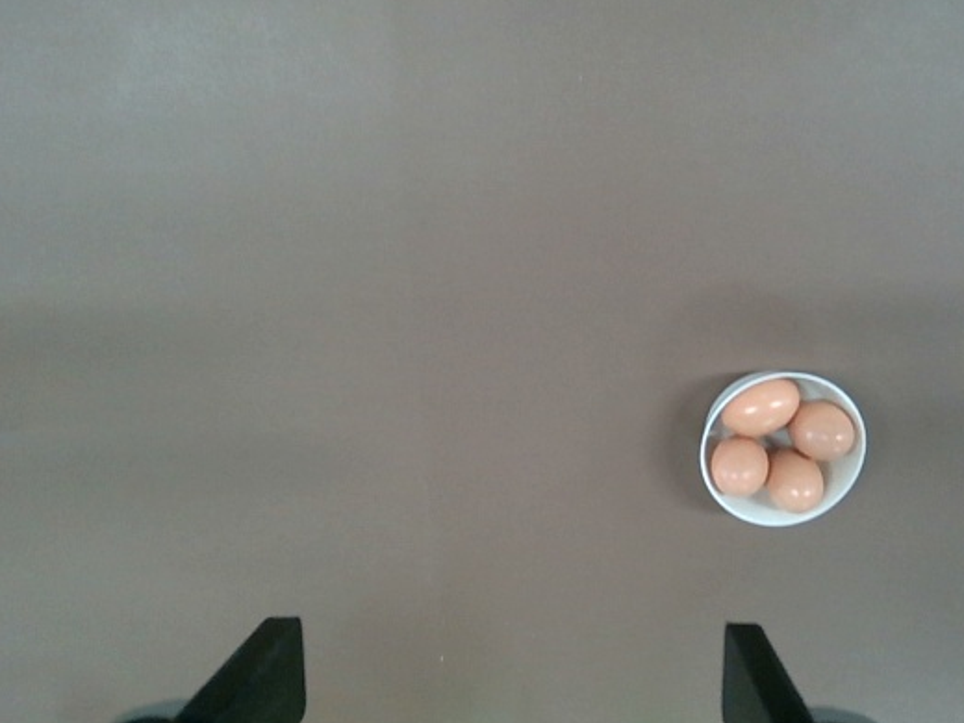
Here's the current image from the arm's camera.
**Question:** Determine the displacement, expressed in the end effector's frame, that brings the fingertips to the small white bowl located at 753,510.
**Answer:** right 6.0 inches, down 3.2 inches, forward 14.0 inches

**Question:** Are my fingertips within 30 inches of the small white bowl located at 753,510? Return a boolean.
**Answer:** true

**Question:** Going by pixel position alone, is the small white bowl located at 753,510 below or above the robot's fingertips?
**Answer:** above

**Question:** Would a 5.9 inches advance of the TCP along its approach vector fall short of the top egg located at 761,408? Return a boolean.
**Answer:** true

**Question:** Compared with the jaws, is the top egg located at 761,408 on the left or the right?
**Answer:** right

